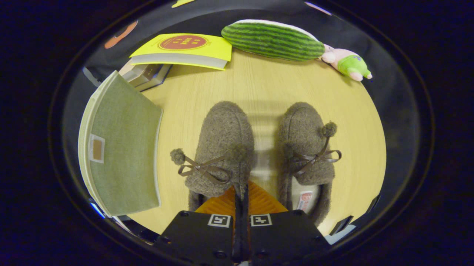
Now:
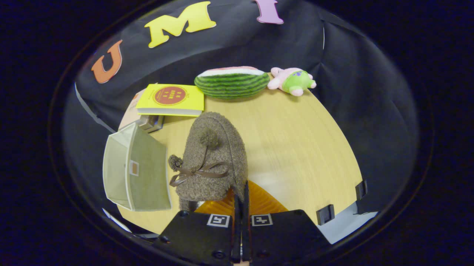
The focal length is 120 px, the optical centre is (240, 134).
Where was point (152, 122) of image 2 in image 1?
[149, 75]
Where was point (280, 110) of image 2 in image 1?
[332, 88]
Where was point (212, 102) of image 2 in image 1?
[242, 56]
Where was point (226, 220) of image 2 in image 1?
on the gripper
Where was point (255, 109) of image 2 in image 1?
[305, 77]
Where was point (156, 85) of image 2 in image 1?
[168, 34]
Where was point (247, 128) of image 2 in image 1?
[297, 99]
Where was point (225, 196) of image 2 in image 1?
on the gripper
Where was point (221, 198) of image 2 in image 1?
on the gripper
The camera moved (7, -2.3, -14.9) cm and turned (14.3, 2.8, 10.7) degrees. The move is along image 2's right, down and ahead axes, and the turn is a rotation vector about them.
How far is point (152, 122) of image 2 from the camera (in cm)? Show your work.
Same point in image 1: (149, 75)
Lens distortion: too large to triangulate
Estimated depth: about 39.3 cm
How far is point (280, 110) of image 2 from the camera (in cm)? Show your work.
Same point in image 1: (332, 88)
Lens distortion: too large to triangulate
Estimated depth: about 42.4 cm
